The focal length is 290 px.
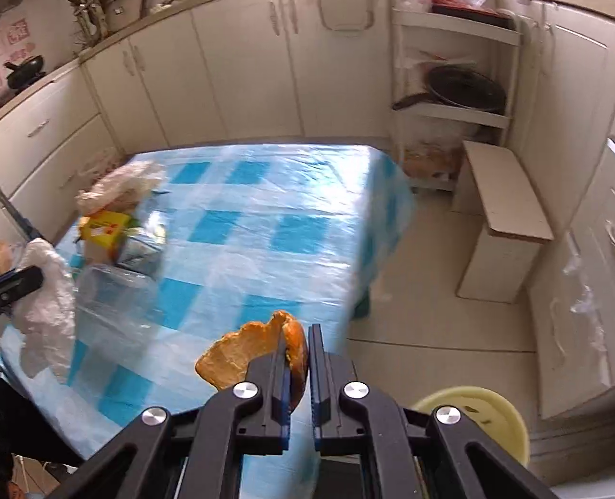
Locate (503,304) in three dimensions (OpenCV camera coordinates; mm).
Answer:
(525, 141, 645)

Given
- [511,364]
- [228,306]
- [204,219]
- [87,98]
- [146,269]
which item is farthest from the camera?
[87,98]

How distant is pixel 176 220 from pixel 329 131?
91.7cm

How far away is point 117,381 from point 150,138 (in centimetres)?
146.5

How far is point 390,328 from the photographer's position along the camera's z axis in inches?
26.11

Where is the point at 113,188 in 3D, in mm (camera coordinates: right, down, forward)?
(-238, -78, 299)

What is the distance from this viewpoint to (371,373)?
0.60m

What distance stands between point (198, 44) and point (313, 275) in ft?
3.77

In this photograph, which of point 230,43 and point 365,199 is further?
point 230,43

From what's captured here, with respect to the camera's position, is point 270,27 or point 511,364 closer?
point 511,364

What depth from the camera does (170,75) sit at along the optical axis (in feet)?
3.37

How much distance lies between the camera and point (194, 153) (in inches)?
19.19

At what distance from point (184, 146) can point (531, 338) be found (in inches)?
63.91

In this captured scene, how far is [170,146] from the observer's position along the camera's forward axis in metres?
1.35

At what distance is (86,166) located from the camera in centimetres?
111.9

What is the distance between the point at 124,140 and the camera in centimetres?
134.0

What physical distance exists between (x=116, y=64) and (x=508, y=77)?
1.59m

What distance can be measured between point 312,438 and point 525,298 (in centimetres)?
75.7

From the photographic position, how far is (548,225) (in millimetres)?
482

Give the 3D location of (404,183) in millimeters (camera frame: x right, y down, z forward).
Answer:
(191, -132, 551)

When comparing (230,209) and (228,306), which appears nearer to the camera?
(228,306)

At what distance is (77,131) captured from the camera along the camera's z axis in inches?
41.93

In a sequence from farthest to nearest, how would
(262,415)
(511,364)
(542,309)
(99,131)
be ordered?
(99,131)
(511,364)
(542,309)
(262,415)
